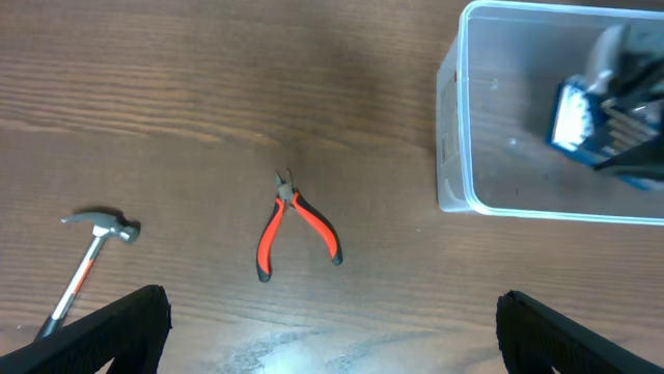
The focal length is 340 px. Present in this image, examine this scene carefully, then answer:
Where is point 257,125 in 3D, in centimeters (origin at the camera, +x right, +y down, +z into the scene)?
(-8.1, -6.6, 35.9)

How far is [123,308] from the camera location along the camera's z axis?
77 millimetres

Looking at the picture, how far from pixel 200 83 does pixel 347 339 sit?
1.002 ft

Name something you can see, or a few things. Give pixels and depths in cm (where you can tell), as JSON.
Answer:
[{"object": "steel-headed hammer", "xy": [100, 231], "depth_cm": 31.8}, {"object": "clear rectangular plastic container", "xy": [448, 156]}]

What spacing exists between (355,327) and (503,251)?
0.172m

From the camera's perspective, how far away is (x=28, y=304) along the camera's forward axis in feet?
1.033

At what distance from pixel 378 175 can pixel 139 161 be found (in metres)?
0.247

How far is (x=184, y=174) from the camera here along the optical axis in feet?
1.132

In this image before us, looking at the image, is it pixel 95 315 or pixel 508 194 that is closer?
pixel 95 315

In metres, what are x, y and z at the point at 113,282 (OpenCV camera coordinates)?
(-0.213, 0.092, 0.322)

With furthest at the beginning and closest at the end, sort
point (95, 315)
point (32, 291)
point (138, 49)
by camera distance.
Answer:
point (138, 49) > point (32, 291) > point (95, 315)

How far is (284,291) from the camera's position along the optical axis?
33.0 centimetres

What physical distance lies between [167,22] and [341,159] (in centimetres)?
25.0

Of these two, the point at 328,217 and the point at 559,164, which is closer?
the point at 328,217

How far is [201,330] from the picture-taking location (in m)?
0.319

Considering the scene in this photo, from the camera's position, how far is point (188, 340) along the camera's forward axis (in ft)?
1.040

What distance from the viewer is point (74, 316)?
31.5cm

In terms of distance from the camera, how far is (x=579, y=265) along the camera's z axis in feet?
1.149
